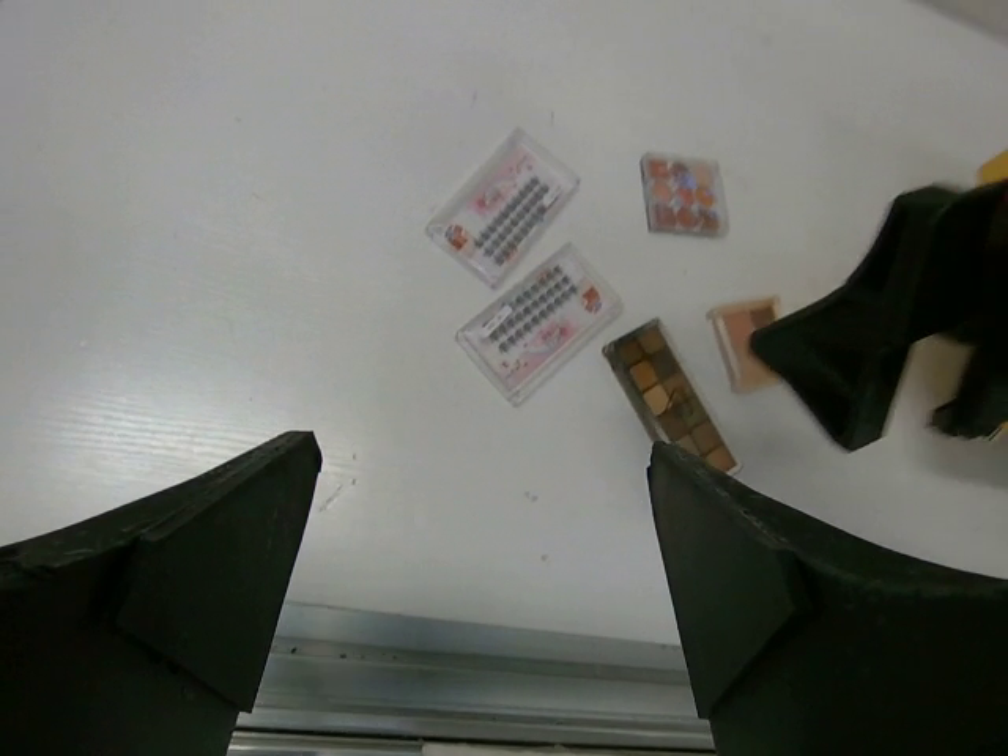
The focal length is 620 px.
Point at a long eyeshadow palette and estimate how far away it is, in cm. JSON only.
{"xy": [533, 329], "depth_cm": 44.0}
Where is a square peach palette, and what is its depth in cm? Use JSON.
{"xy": [684, 192], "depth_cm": 51.0}
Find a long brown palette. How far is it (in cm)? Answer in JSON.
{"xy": [667, 402], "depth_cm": 45.5}
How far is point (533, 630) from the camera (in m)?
0.395
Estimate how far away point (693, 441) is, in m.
0.456
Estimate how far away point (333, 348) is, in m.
0.395
